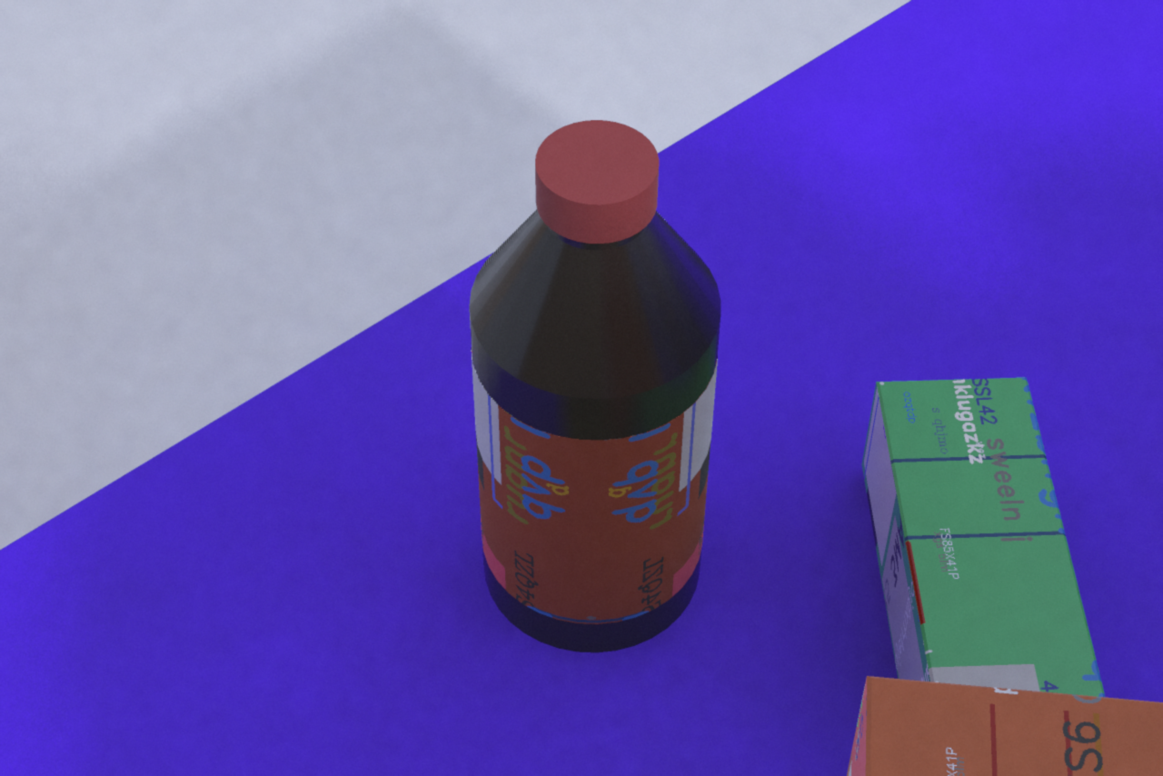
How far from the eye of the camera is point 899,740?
35.2cm

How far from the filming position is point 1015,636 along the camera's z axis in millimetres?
544

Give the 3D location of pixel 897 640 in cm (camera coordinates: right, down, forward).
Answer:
(9.1, 7.2, 58.2)

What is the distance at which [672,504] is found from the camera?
0.551m

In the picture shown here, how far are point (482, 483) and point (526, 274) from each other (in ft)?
0.281

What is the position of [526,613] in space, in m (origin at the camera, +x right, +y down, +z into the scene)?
(-0.016, 0.065, 0.587)

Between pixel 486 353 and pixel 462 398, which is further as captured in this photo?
pixel 462 398

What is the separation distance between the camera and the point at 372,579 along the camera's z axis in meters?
0.608

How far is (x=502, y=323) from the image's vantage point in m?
0.510

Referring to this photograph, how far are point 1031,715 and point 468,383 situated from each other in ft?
1.084

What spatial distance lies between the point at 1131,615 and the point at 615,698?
0.512 ft

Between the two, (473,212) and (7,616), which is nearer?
(7,616)

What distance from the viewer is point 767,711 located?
578mm

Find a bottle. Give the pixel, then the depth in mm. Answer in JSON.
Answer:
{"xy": [593, 400], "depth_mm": 505}

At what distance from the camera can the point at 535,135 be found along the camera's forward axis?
1.792m

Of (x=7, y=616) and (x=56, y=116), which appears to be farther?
(x=56, y=116)

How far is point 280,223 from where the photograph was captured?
1.719 m

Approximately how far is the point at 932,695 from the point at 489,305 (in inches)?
7.65
